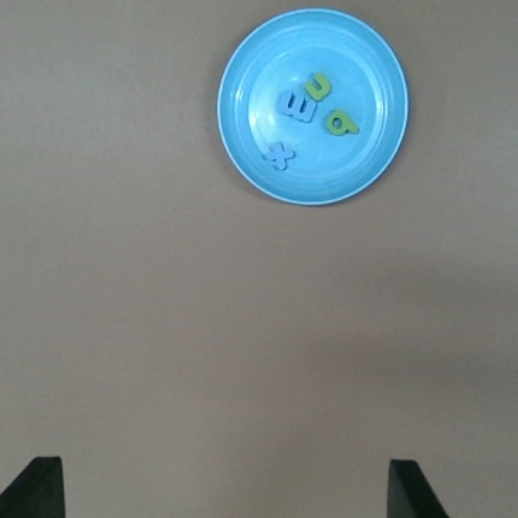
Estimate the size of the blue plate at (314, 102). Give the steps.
Physical size ≈ 19.9 cm
Edge pixels: (312, 9), (312, 203)
Apparent size = 203 - 9 = 194 px
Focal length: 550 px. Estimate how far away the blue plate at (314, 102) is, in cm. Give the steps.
Depth = focal length × physical size / apparent size = 550 × 19.9 / 194 = 56.4 cm
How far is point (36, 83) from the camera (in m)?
0.606
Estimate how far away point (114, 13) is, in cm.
59.0
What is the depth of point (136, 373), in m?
0.663
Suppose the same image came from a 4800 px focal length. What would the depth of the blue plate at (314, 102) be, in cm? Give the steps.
Depth = focal length × physical size / apparent size = 4800 × 19.9 / 194 = 492.4 cm
